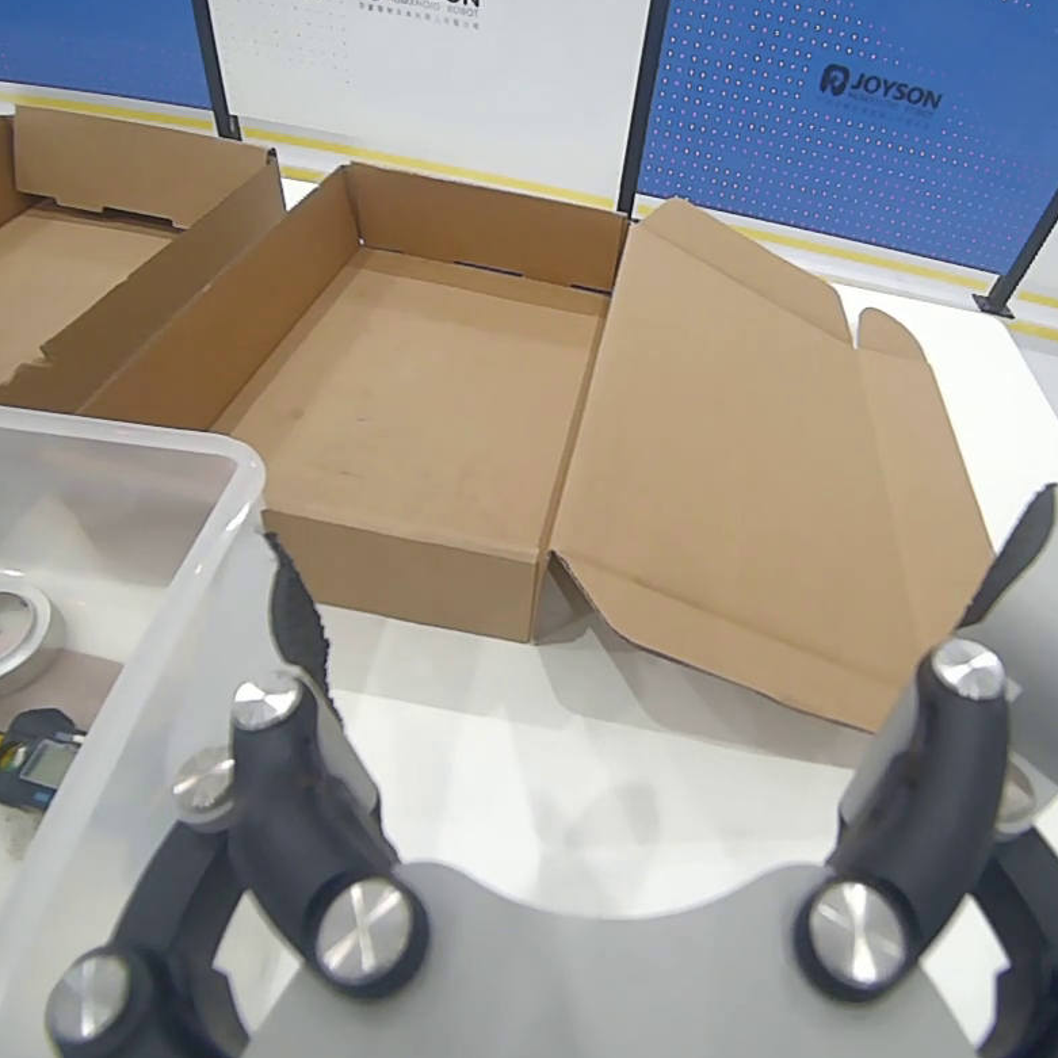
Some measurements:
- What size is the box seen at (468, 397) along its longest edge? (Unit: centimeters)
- 48.4 cm
